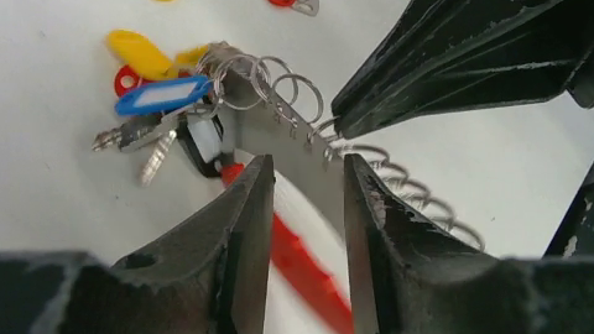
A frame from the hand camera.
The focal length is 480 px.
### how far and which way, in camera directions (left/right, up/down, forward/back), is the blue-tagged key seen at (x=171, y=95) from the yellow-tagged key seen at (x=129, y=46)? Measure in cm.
right 3.4 cm, down 2.6 cm, back 4.1 cm

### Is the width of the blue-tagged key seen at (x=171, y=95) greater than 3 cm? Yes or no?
no

